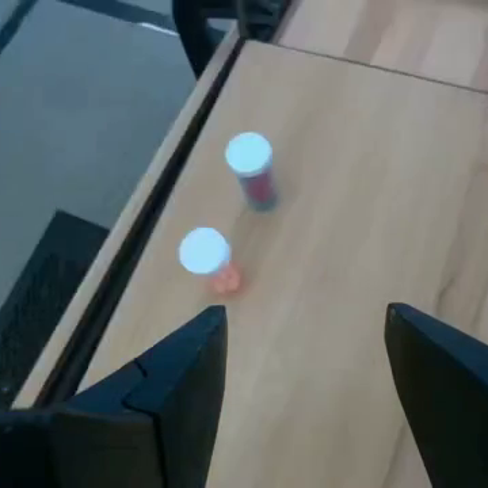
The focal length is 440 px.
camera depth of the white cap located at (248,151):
0.257 m
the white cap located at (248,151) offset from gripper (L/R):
Left by 0.021 m
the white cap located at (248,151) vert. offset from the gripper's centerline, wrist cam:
Up by 0.021 m
